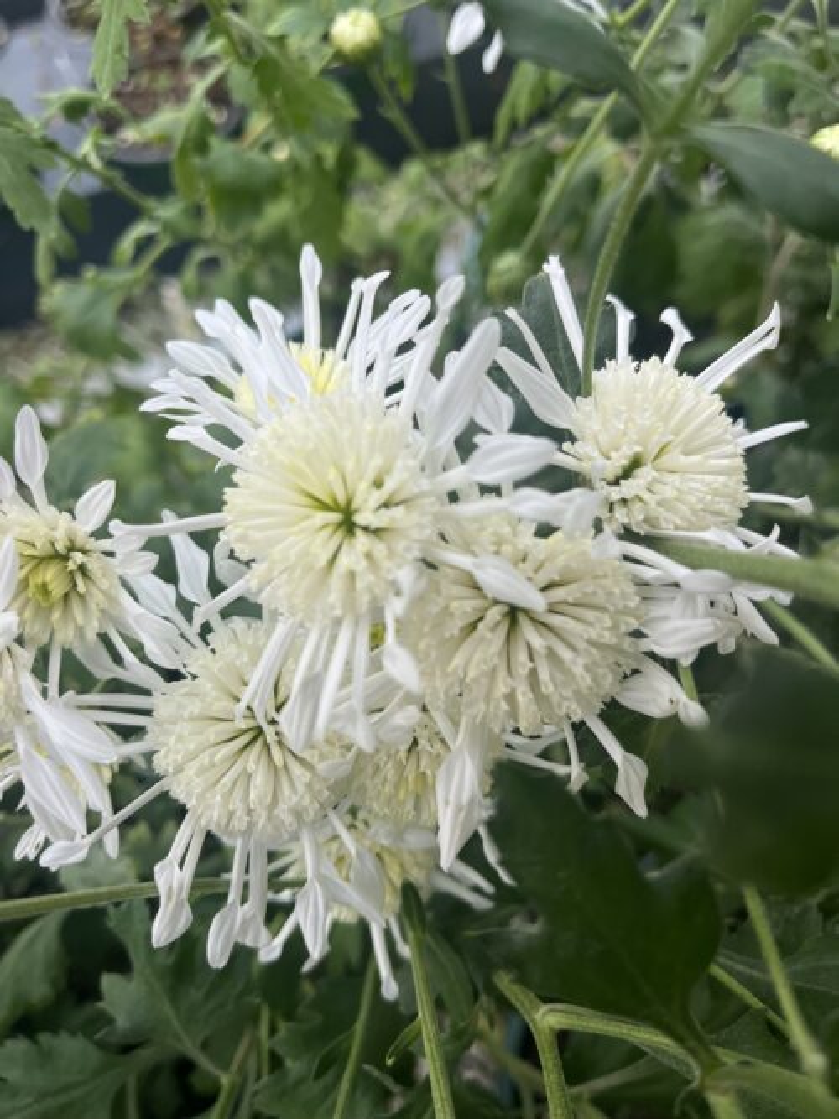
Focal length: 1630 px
The distance from the camera to the green stem at pixel (613, 255) is 10.2 in.
As the crow flies, the white chrysanthemum flower at pixel (348, 492) to the green leaf at pixel (601, 910) is 2.9 in.
The real-world distance between the green stem at pixel (613, 255) and the flower disc florets at pixel (331, 507) is approximately 2.4 in.
Going straight from the chrysanthemum flower head at pixel (526, 629) to the small white flower at pixel (660, 468) covers 1.5 in.
The flower disc florets at pixel (331, 507) sit 10.0 in from the camera.
The depth at the white chrysanthemum flower at pixel (348, 492) is 9.9 in.
The distance of the surface at (601, 544) from the surface at (667, 453) is about 1.1 in.
